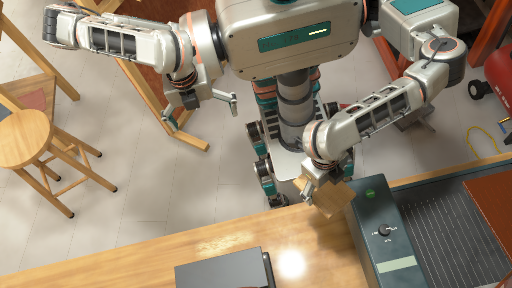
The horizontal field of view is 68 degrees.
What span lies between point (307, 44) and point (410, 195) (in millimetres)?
583

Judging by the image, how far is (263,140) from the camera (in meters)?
1.944

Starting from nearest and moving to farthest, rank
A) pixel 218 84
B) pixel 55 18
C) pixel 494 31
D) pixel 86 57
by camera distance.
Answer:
pixel 55 18 < pixel 494 31 < pixel 218 84 < pixel 86 57

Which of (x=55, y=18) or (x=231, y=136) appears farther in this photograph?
(x=231, y=136)

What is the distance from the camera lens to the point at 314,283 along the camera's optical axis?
117.9cm

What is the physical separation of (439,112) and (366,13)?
1.487 meters

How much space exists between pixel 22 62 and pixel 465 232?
3.305 m

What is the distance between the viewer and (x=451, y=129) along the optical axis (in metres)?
2.277

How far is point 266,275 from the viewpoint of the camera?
1.067m

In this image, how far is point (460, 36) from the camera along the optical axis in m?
2.435

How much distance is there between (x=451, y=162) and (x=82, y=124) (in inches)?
94.75

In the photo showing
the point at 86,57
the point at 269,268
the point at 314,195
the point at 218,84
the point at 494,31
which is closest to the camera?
the point at 314,195

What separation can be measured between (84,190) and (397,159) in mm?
1945

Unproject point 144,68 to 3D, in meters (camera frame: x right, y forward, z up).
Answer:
(-0.602, 2.069, 0.408)

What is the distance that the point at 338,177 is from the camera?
86.6 cm

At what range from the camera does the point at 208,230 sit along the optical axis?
51.50 inches

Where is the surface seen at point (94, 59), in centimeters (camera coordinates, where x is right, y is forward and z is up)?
(-125.9, 298.7, 65.9)

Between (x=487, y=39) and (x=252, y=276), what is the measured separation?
202.6 centimetres

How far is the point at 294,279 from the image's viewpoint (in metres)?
1.193

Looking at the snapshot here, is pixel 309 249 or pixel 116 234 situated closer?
pixel 309 249

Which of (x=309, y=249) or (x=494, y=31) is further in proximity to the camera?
(x=494, y=31)

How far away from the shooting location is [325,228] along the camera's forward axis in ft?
4.112

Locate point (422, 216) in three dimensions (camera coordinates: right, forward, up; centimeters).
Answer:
(52.0, 119.7, -22.6)
